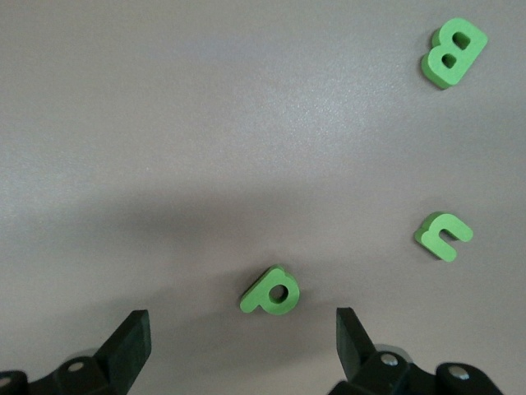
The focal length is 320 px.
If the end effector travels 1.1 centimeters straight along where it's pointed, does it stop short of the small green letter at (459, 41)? yes
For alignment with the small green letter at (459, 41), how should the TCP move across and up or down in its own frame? right: 4.6 inches; up: 5.6 inches
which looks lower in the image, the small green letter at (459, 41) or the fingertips the fingertips
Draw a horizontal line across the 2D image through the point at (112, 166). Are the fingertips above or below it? below
